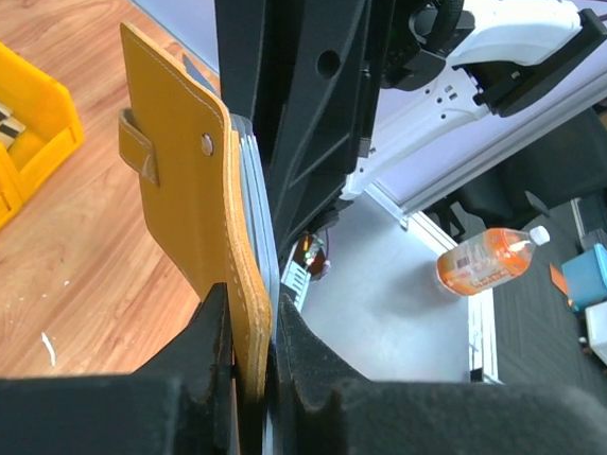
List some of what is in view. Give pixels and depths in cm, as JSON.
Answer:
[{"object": "card holder", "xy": [190, 181], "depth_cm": 14.3}]

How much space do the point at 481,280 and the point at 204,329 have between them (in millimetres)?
889

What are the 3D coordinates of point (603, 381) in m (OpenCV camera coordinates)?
(2.154, 1.114, 3.464)

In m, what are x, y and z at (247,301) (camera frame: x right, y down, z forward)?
(-0.013, 0.017, 0.106)

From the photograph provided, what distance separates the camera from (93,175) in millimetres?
542

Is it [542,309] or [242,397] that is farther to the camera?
[542,309]

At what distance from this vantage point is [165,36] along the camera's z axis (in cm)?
76.2

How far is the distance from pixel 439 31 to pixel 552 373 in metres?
3.264

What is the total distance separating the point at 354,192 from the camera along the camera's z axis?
1.908 ft

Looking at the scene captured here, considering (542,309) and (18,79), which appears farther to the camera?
(542,309)

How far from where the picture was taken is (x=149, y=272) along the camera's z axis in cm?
53.0

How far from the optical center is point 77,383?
3.2cm

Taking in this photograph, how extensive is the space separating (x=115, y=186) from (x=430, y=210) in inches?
91.88

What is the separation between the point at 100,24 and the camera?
675 millimetres

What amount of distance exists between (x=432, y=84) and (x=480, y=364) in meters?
0.601

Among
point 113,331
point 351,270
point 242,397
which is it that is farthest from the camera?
point 351,270

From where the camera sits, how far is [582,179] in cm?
229.5

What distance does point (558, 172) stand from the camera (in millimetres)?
2381
